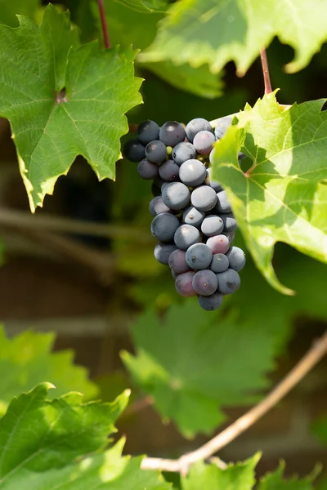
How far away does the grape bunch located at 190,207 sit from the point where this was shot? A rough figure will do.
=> The depth is 51 centimetres.
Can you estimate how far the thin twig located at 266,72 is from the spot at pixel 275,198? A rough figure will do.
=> 8 centimetres or so.
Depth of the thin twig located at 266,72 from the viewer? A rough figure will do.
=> It's about 52 centimetres away.
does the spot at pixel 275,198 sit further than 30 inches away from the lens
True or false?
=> False.
